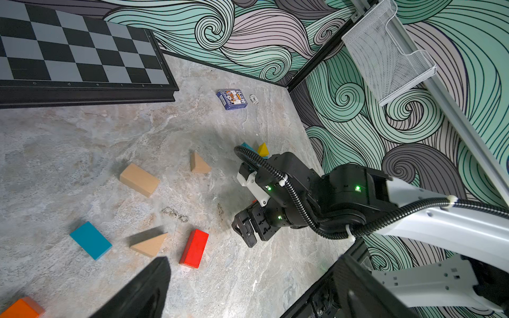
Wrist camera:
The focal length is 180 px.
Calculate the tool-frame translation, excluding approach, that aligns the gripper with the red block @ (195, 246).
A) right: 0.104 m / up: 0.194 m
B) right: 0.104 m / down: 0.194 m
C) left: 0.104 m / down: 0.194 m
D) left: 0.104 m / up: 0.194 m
C)

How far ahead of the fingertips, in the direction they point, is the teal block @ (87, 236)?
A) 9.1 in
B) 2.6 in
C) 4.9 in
C)

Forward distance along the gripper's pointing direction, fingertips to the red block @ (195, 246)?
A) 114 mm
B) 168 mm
B)

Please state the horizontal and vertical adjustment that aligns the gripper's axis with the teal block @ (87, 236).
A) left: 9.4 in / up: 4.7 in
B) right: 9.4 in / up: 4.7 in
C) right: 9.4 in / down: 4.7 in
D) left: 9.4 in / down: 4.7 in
D)

